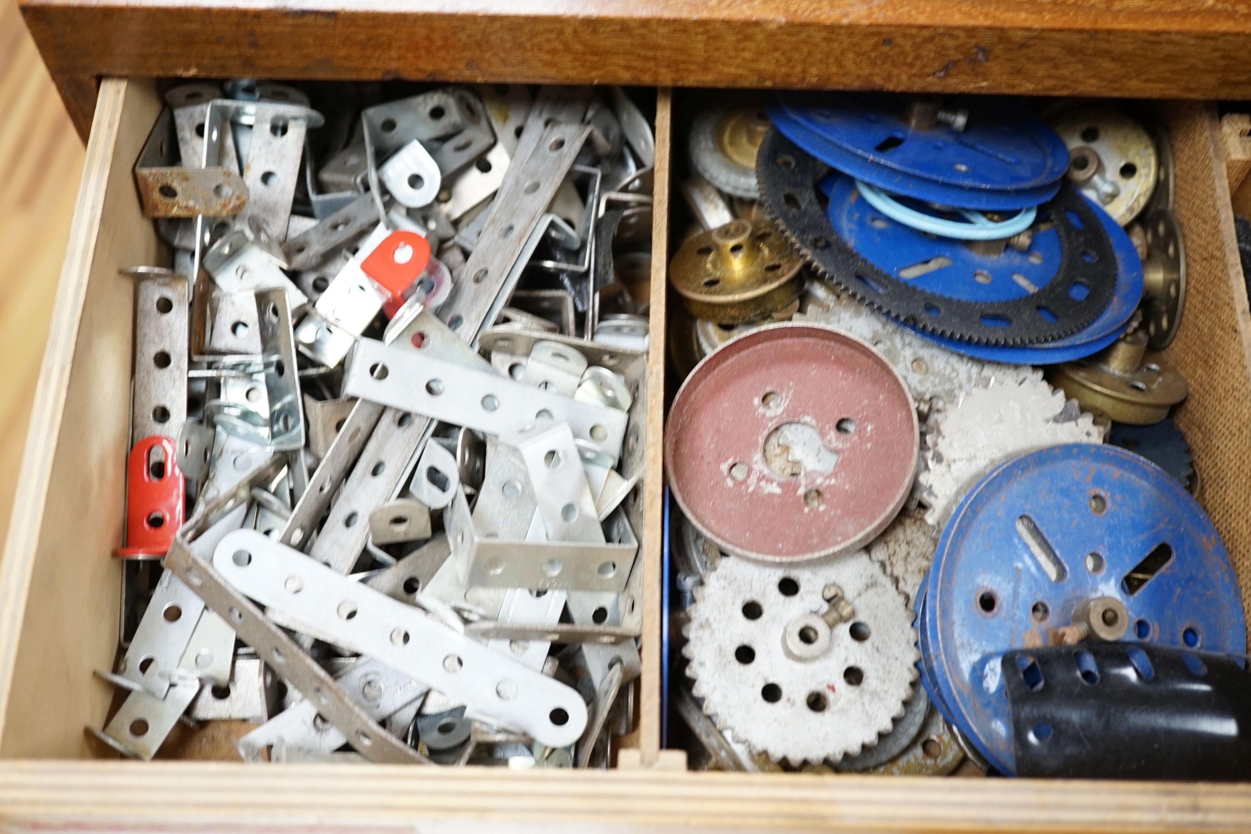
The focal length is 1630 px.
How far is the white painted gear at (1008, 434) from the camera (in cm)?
36.4
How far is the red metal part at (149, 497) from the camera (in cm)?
35.7
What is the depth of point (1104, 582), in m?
0.350
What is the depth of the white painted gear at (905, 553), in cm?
36.4
